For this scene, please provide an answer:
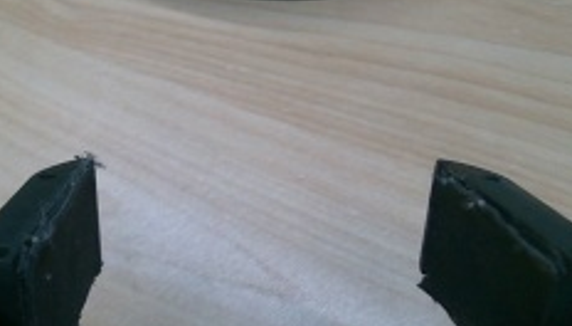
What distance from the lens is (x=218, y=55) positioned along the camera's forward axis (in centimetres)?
17.4

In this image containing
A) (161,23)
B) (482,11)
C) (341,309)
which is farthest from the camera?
(482,11)

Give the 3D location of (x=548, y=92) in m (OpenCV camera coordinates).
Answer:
(0.081, -0.022, 0.179)

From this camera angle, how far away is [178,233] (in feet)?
0.435

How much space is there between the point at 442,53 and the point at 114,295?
5.14 inches

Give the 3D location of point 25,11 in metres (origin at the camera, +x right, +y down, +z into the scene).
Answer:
(-0.091, -0.053, 0.178)

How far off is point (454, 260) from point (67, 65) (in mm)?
129

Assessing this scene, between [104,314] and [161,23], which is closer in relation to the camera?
[104,314]

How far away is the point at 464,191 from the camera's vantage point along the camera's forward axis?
0.090 metres

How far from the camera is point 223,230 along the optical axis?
13.4 cm

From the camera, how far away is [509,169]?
15.8 cm

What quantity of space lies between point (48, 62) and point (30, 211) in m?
0.106

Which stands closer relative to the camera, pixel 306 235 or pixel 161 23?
pixel 306 235

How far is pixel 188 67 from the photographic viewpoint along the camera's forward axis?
169mm

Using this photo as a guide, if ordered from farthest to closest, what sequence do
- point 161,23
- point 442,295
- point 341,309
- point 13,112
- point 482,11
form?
point 482,11 > point 161,23 > point 13,112 > point 341,309 > point 442,295

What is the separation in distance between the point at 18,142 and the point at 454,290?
0.118m

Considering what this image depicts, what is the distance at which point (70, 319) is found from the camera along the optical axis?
7.8 centimetres

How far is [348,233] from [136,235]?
0.053 m

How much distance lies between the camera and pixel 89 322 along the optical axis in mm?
116

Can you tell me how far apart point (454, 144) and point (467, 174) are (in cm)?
7.0

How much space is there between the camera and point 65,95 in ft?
0.513

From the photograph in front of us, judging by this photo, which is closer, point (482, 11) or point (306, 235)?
point (306, 235)

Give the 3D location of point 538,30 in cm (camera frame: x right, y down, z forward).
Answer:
(8.6, -4.5, 19.8)
